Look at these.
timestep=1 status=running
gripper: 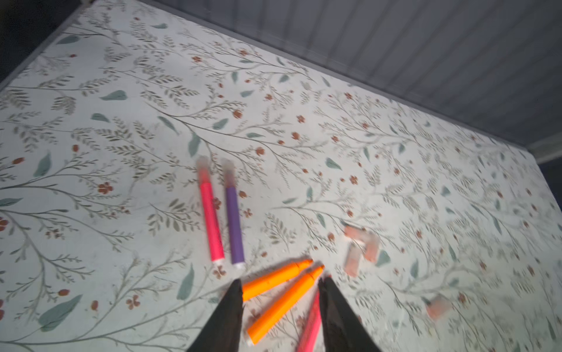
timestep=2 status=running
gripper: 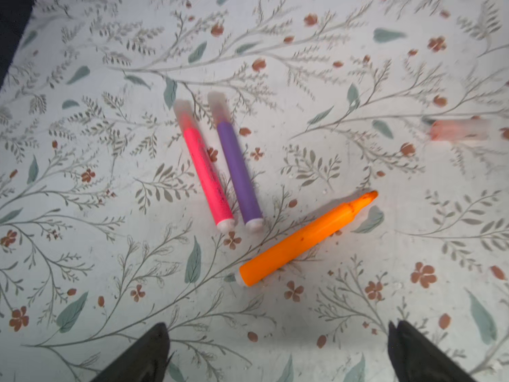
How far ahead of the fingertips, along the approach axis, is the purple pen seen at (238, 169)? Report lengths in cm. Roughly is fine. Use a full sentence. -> The approach depth from the fingertips to the purple pen seen at (238, 169) is about 12 centimeters.
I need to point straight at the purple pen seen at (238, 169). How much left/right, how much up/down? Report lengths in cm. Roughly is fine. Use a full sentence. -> To point right at the purple pen seen at (238, 169), I need to shift 3 centimeters left and 3 centimeters up.
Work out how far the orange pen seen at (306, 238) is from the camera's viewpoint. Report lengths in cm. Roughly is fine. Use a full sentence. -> The z-distance from the camera to the orange pen seen at (306, 238) is 17 centimeters.
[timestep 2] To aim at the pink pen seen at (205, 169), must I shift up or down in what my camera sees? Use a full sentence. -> In image space, the end effector points at the pink pen seen at (205, 169) after moving up.
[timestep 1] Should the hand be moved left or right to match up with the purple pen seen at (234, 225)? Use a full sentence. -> With respect to the fingers, the purple pen seen at (234, 225) is located on the left.
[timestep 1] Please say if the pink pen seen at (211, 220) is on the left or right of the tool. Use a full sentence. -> To line up with the pink pen seen at (211, 220), the gripper must shift left.
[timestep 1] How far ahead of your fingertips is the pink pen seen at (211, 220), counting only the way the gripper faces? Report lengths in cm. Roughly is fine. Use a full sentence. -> The along-axis distance from the fingertips to the pink pen seen at (211, 220) works out to 14 centimeters.
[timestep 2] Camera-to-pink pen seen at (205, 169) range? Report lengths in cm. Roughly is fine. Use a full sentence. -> The picture puts the pink pen seen at (205, 169) at a depth of 20 centimeters.
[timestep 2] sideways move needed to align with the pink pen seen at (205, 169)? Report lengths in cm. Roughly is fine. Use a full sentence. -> The sideways correction needed to align the end effector with the pink pen seen at (205, 169) is 6 centimeters left.
